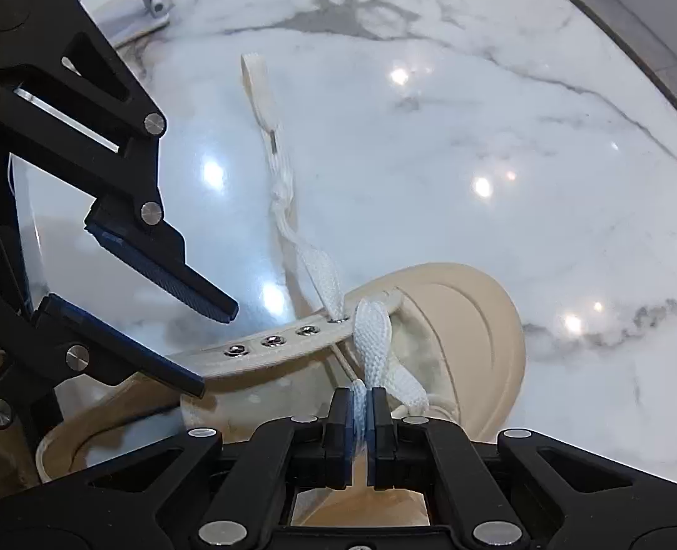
depth of point (620, 10)
Measure in centimeters. Answer: Estimated at 110.8 centimetres.
depth from camera for point (580, 175)
Measure in centimeters. Answer: It's about 31.8 centimetres away.
Depth of point (440, 222) from the viewer (centimeters)? Answer: Approximately 29.5 centimetres.
how far away is point (620, 10) from point (370, 51)
Measure in centimeters. Answer: They're about 131.6 centimetres apart.
Tell me how far into the scene point (137, 238) sits, measured from the camera. Measure in centimeters. Answer: Somewhere near 12.8 centimetres.
dist point (298, 404) to point (137, 238) (centimeters)? Answer: Somewhere around 8.8 centimetres.
Judging from the image, how far is point (5, 74) from point (580, 175) (centimeters)? Answer: Roughly 35.5 centimetres in a straight line.
